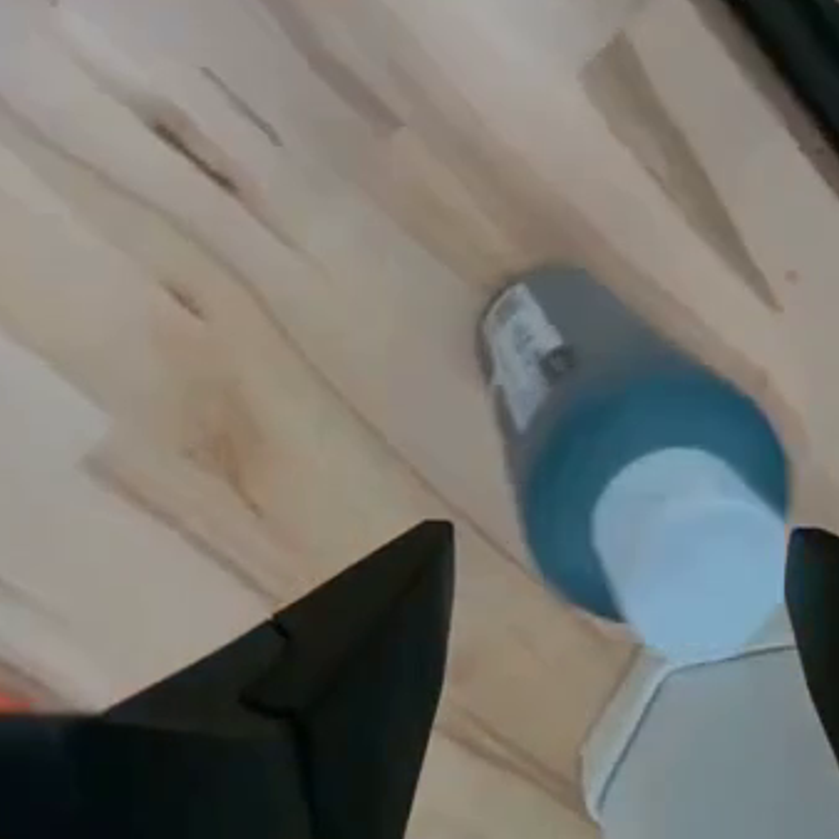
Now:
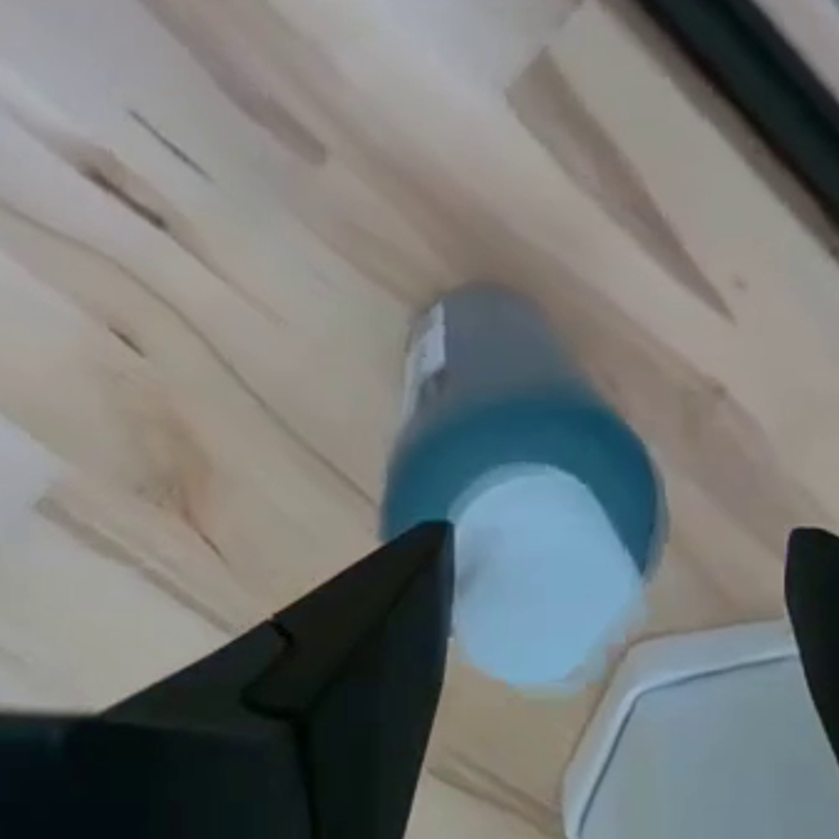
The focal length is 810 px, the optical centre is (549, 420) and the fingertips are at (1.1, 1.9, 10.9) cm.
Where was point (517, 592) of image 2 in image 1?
[673, 567]
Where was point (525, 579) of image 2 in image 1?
[680, 555]
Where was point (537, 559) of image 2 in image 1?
[690, 538]
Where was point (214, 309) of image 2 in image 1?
[276, 275]
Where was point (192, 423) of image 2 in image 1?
[245, 388]
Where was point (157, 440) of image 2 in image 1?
[208, 403]
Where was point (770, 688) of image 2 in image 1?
[793, 675]
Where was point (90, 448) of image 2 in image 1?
[140, 407]
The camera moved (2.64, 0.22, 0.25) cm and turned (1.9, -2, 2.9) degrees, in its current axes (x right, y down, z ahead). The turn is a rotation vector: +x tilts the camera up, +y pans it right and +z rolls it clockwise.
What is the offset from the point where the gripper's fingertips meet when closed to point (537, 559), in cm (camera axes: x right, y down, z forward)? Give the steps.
In image 1: (690, 538)
Lens distortion: small
With the camera's turn undone = (690, 538) rotated by (-1.9, 2, -2.9) degrees = (727, 558)
Shift in x = 727 − 537 = 190 px
Pixels from centre = 727 − 549 = 178 px
Depth = (focal length × move right − pixels from centre × move ahead) / shift = (810 × 2.64 − 178 × 0.25) / 190 = (2138.4 − 44.5) / 190 = 2093.9 / 190 = 11.0 cm
Right of the camera = (x − centre x) × depth / focal length = (537 − 549) × 11.0 / 810 = -0.2 cm
Down from the camera = (y − centre y) × depth / focal length = (559 − 420) × 11.0 / 810 = 1.9 cm
From the fingertips = (right, down, depth) − fingertips = (-0.2, 1.9, 11.0) − (1.1, 1.9, 10.9) = (-1.3, 0.0, 0.1) cm
Would the fingertips close on that exact spot? yes
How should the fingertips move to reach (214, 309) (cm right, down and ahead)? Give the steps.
In image 1: (276, 275)
Lens distortion: small
With the camera's turn undone = (276, 275) rotated by (-1.9, 2, -2.9) degrees = (302, 317)
Shift in x = 302 − 214 = 88 px
Pixels from centre = 302 − 549 = -247 px
Depth = (focal length × move right − pixels from centre × move ahead) / shift = (810 × 2.64 − (-247) × 0.25) / 88 = (2138.4 − (-61.75)) / 88 = 2200.15 / 88 = 25.0 cm
Right of the camera = (x − centre x) × depth / focal length = (214 − 549) × 25.0 / 810 = -10.3 cm
Down from the camera = (y − centre y) × depth / focal length = (309 − 420) × 25.0 / 810 = -3.4 cm
From the fingertips = (right, down, depth) − fingertips = (-10.3, -3.4, 25.0) − (1.1, 1.9, 10.9) = (-11.4, -5.3, 14.1) cm
Would the fingertips close on that exact spot? no
